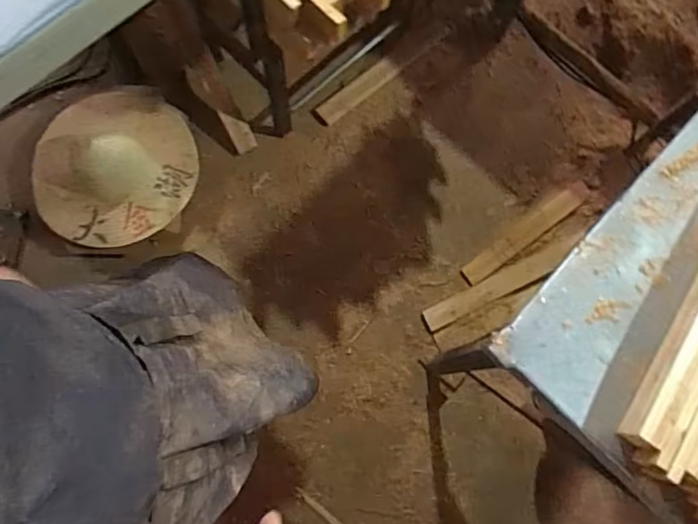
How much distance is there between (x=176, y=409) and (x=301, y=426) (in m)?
0.828

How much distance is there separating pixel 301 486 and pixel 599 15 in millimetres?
1644

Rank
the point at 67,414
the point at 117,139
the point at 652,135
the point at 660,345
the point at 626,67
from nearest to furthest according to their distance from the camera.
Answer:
the point at 67,414
the point at 660,345
the point at 117,139
the point at 652,135
the point at 626,67

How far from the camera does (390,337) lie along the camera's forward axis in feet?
4.831

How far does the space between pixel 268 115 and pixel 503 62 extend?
735 millimetres

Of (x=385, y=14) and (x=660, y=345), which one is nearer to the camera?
(x=660, y=345)

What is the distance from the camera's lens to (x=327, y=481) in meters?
1.390

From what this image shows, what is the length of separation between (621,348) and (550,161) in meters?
0.884

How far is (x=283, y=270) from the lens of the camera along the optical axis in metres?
1.500

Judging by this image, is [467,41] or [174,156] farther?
[467,41]

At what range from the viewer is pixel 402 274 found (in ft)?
5.003

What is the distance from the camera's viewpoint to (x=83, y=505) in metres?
0.304

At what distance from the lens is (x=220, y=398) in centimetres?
72.7

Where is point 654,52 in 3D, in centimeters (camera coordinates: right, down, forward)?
(93.5, -64.1, 168.6)

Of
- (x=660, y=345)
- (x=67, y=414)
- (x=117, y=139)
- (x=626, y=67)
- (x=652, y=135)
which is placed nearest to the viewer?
(x=67, y=414)

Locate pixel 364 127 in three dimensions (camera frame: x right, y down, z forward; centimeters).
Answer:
(4.5, -39.1, 160.6)

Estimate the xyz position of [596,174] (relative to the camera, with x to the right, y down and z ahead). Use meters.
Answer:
(0.708, -0.251, 1.572)

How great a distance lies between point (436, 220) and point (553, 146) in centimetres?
42.0

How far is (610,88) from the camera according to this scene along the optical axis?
1544 millimetres

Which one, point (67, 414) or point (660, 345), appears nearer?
point (67, 414)

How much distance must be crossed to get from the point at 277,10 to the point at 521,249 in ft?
2.960

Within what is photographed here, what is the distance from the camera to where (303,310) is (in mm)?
1483

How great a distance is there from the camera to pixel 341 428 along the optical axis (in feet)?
4.667
